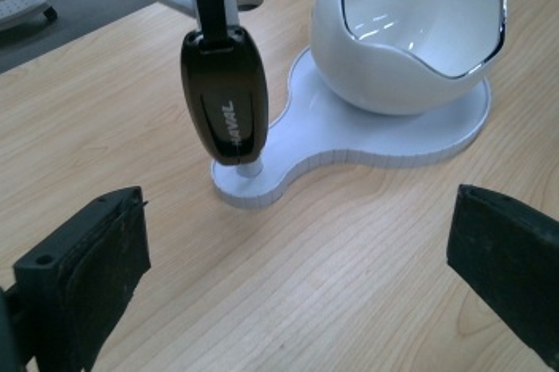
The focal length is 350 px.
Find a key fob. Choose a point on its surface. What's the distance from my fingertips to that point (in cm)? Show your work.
Where the fingertips would meet: pixel (290, 204), depth ≈ 11.4 cm
Key fob: pixel (221, 65), depth ≈ 15.5 cm
Forward = object depth − fingertip depth = 15.5 − 11.4 = 4.1 cm
Right of the fingertips ≈ -2.7 cm
Down from the fingertips ≈ -5.9 cm
Distance = √(forward² + right² + down²) = √(4.1² + (-2.7)² + (-5.9)²) = 7.7 cm
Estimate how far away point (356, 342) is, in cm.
19.6
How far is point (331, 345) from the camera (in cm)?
19.6
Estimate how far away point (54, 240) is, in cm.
6.6
